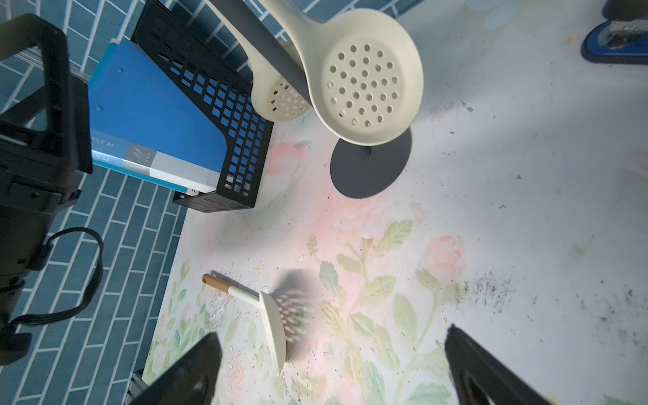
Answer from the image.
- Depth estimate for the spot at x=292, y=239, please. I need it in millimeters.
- About 416 mm.
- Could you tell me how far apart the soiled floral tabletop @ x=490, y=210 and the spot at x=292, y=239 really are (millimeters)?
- About 298 mm.
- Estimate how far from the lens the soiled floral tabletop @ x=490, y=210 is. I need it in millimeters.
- About 242 mm.
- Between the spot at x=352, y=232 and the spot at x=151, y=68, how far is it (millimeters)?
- About 528 mm.
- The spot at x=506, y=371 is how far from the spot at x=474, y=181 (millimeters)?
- About 235 mm.
